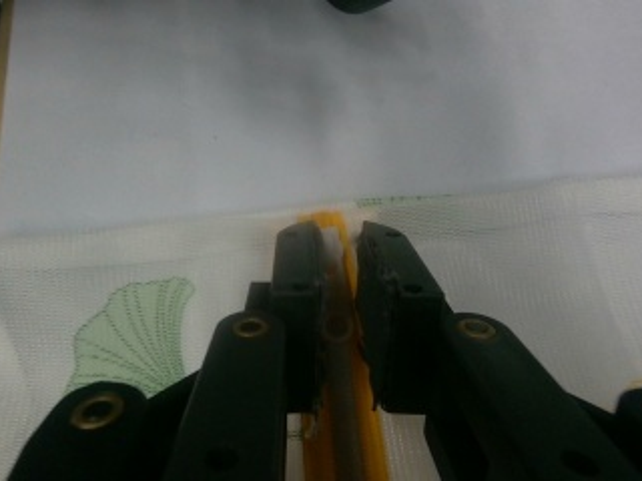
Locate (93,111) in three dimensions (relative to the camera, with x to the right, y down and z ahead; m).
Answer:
(-0.070, -0.040, 0.130)

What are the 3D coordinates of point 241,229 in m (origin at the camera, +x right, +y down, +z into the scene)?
(-0.022, -0.003, 0.119)

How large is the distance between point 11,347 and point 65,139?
0.202 ft

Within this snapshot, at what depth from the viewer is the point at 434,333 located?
70mm

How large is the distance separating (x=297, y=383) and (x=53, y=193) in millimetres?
95

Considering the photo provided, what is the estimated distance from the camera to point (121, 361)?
0.105m

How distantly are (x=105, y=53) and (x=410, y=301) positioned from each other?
0.129 m

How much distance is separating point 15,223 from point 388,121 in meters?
0.113

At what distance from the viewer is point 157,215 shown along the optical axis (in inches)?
4.73

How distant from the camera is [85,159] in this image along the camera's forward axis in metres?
0.124

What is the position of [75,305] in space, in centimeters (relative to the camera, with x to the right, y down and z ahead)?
(-6.4, 1.7, 10.9)

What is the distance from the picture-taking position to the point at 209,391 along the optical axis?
5.2cm

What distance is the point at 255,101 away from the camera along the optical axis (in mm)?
136

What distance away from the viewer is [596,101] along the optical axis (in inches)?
5.60

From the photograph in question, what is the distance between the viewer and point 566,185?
0.131 meters

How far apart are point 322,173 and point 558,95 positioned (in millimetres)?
81

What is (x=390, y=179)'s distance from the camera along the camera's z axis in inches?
5.14

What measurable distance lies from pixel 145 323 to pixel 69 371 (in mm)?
22
